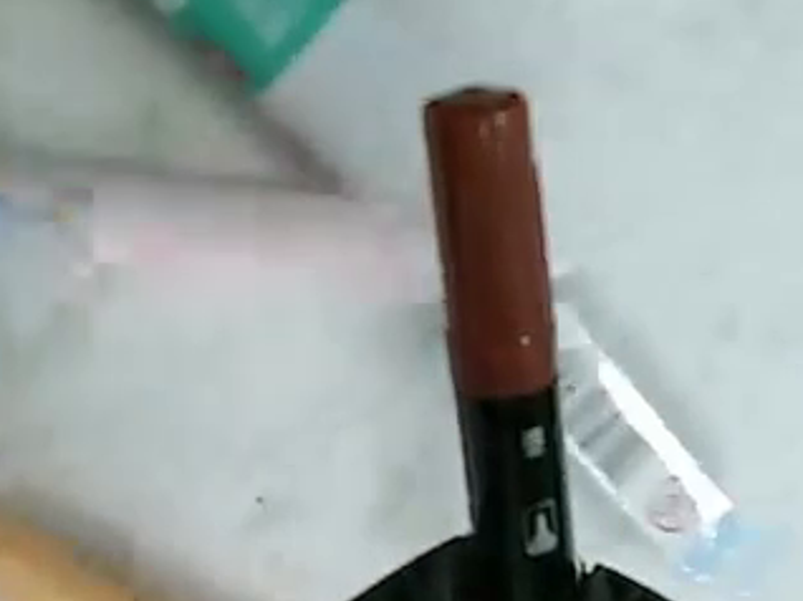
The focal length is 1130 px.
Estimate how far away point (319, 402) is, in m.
0.190
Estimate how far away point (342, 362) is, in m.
0.190
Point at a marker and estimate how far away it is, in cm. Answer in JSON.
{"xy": [478, 135], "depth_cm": 10.7}
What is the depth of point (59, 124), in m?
0.165
